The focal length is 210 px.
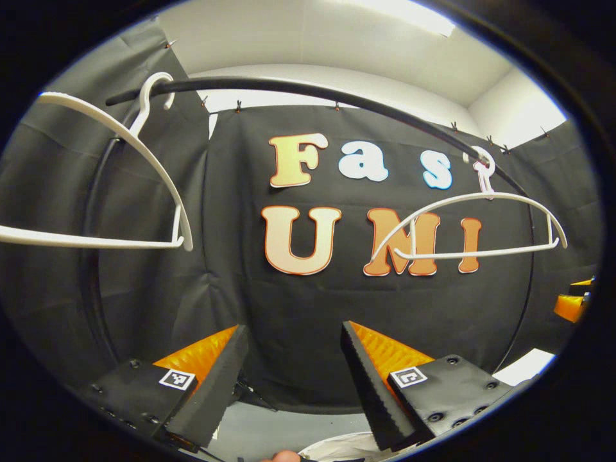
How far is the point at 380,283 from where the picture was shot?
2.753ft

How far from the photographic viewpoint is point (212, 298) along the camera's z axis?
818 mm

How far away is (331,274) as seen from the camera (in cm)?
85.5

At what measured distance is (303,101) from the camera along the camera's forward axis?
0.941 m

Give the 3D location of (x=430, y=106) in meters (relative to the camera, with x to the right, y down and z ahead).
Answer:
(1.005, -1.115, 1.117)

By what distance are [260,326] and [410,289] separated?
734 millimetres

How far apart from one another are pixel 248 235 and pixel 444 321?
3.490 ft

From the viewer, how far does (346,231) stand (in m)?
0.855

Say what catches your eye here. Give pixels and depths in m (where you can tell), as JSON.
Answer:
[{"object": "white box", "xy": [524, 367]}, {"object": "black rail", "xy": [299, 90], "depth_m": 0.149}]

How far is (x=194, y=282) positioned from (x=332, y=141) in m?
0.975

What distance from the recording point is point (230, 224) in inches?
35.77

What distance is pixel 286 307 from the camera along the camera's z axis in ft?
2.841

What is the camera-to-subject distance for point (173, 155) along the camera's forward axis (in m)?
0.661

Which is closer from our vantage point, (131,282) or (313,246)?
(131,282)

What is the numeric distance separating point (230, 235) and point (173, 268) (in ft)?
1.059

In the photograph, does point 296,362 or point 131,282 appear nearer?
point 131,282

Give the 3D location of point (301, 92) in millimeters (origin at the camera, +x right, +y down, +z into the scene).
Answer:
(-3, -148, 152)

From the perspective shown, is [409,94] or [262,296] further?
[409,94]
